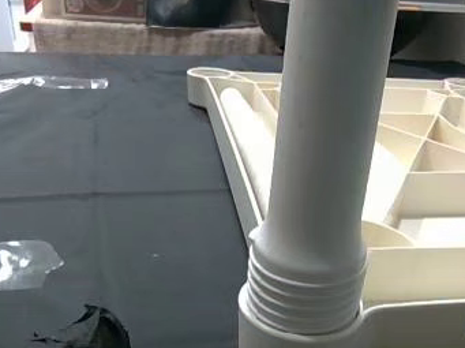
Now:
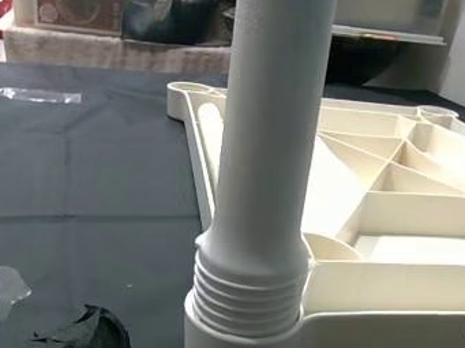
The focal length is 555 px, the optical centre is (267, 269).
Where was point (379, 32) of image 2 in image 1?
[405, 2]
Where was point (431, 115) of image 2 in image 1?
[460, 87]
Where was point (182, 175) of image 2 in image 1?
[206, 152]
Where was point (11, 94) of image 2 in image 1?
[41, 83]
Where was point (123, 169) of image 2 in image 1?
[149, 149]
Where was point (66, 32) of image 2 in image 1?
[92, 21]
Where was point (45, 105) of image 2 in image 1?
[73, 92]
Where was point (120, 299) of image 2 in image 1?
[148, 267]
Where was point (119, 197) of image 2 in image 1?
[145, 174]
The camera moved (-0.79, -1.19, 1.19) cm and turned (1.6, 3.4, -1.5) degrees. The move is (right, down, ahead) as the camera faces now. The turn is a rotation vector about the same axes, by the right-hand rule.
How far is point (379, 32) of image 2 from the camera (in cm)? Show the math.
In image 1: (405, 2)
Lens distortion: small
Corrected for the turn = (405, 2) rotated by (-1.6, -3.4, 1.5) degrees = (376, 27)
Shift in y = 27 - 32 = -5 px, too small to triangulate
Depth ≈ 101.9 cm
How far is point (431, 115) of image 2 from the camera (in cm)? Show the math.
In image 1: (460, 87)
Lens distortion: small
Corrected for the turn = (460, 87) rotated by (-1.6, -3.4, 1.5) degrees = (427, 112)
Shift in x = 427 - 431 = -4 px, too small to triangulate
Depth ≈ 76.4 cm
